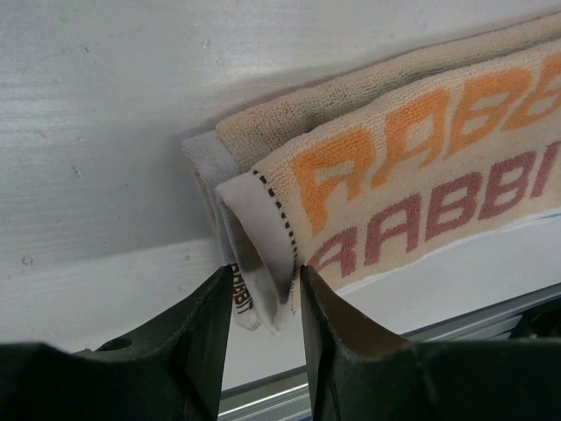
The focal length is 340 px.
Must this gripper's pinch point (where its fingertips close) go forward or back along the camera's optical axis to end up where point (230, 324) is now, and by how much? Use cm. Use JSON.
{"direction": "forward", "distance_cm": 6.1}

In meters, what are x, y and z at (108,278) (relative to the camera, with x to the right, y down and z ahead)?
(-0.083, 0.030, 0.159)

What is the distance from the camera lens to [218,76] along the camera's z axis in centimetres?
12.7

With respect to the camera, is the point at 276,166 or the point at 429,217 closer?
the point at 276,166

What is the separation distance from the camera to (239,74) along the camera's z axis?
13.0 cm

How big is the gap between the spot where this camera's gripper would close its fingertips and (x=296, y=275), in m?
0.015

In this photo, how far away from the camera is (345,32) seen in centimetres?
13.5

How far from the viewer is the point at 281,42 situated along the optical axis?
129 mm

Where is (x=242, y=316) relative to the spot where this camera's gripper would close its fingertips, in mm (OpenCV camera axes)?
(-15, 31, 35)

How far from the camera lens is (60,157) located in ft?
0.403

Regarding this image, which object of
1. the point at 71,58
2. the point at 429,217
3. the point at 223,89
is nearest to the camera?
the point at 71,58

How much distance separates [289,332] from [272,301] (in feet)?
0.259

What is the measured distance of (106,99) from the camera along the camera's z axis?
0.387ft

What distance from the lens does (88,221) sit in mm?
140

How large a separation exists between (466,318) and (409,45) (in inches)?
11.18

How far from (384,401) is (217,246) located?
13.8 cm

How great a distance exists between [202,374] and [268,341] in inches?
6.23

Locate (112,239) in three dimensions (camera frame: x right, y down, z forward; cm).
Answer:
(-7.6, 1.1, 14.8)

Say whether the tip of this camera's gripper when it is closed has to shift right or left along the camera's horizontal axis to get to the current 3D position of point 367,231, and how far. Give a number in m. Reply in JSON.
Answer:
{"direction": "right", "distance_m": 0.050}

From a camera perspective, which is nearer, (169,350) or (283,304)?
(169,350)

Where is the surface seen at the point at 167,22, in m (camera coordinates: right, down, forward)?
(-0.039, -0.063, 0.112)

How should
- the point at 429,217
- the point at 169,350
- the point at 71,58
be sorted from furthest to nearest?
the point at 429,217 → the point at 71,58 → the point at 169,350

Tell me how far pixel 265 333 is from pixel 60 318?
0.118 metres

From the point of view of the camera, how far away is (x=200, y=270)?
17.6 cm

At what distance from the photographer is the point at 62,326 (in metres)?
0.164

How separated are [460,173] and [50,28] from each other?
0.604 ft
